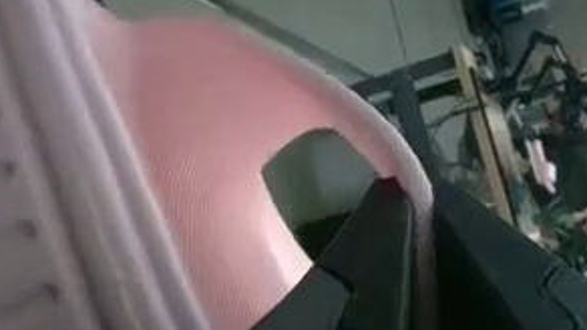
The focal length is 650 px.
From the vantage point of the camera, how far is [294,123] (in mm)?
145

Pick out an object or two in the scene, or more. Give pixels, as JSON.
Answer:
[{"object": "pink slide", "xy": [133, 180]}]

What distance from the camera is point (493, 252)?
77 millimetres

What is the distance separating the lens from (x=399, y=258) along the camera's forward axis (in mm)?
76

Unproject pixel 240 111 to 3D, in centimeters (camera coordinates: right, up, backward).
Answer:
(-1.1, 1.2, -14.5)

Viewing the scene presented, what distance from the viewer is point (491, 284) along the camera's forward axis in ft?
0.23

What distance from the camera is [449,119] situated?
338.6 centimetres

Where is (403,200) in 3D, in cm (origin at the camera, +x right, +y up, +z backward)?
(1.6, -0.5, -9.4)

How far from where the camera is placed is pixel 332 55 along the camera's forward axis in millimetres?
3778

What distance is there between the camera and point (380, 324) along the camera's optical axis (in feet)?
0.20

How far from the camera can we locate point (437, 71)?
3.13m
